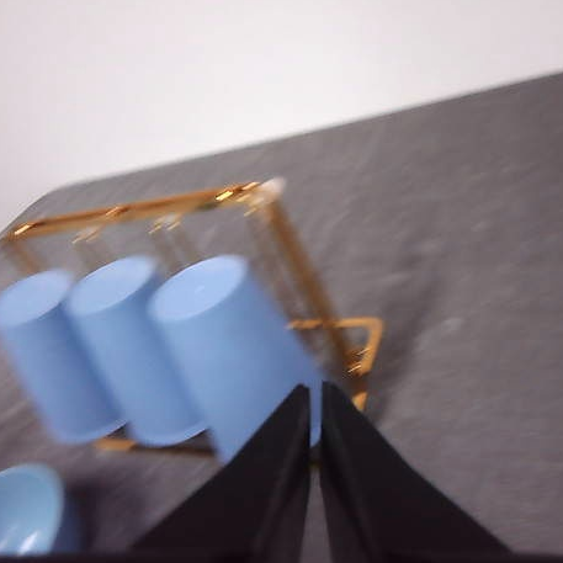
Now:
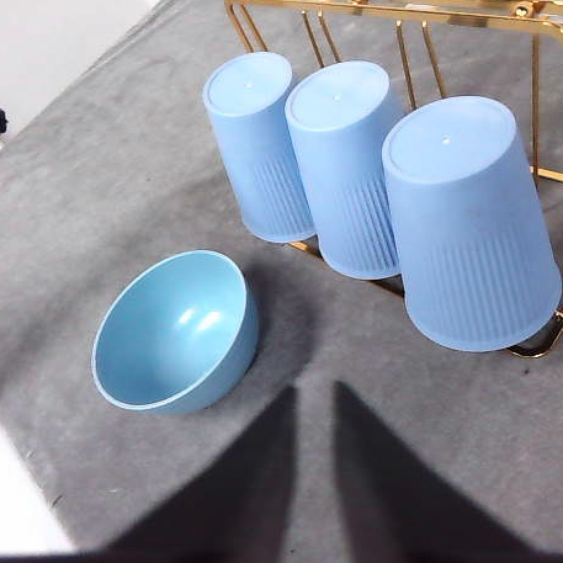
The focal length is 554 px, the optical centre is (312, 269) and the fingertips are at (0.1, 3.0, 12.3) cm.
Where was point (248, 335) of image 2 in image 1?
[71, 542]
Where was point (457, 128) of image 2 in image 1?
[206, 278]
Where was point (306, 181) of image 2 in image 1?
[102, 365]
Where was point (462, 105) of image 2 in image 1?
[208, 263]
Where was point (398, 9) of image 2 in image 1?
[147, 211]
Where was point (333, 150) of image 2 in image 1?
[118, 324]
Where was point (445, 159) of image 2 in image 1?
[201, 298]
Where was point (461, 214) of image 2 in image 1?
[226, 335]
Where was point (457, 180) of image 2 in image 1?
[211, 307]
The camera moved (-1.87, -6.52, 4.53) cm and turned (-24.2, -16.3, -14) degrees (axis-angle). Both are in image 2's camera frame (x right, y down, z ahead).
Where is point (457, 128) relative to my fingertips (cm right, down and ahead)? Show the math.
Same point in image 1: (206, 278)
Lens distortion: small
With the camera's turn undone = (206, 278) rotated by (24.2, 16.3, 14) degrees = (395, 24)
Shift in y = 24 - 128 = -104 px
Pixels from centre = 24 - 269 = -245 px
Depth = (focal length · move down - pixels from centre · move ahead) / shift = (554 · (-6.52) - (-245) · 4.53) / (-104) = (-3612.08 - (-1109.85)) / (-104) = -2502.23 / (-104) = 24.1 cm
Right of the camera = (x - centre x) · depth / focal length = (457 - 312) · 24.1 / 554 = 6.3 cm
Down from the camera = (y - centre y) · depth / focal length = (128 - 269) · 24.1 / 554 = -6.1 cm
From the fingertips = (right, down, depth) - fingertips = (6.3, -6.1, 24.1) - (0.1, 3.0, 12.3) = (6.2, -9.1, 11.8) cm
Would closing now pinch that exact spot? no
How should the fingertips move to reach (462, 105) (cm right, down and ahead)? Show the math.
Same point in image 1: (208, 263)
Lens distortion: small
With the camera's turn undone = (208, 263) rotated by (24.2, 16.3, 14) degrees = (401, 7)
Shift in y = 7 - 105 = -98 px
Pixels from centre = 7 - 269 = -262 px
Depth = (focal length · move down - pixels from centre · move ahead) / shift = (554 · (-6.52) - (-262) · 4.53) / (-98) = (-3612.08 - (-1186.86)) / (-98) = -2425.22 / (-98) = 24.7 cm
Right of the camera = (x - centre x) · depth / focal length = (462 - 312) · 24.7 / 554 = 6.7 cm
Down from the camera = (y - centre y) · depth / focal length = (105 - 269) · 24.7 / 554 = -7.3 cm
From the fingertips = (right, down, depth) - fingertips = (6.7, -7.3, 24.7) - (0.1, 3.0, 12.3) = (6.6, -10.3, 12.4) cm
Would closing now pinch that exact spot? no
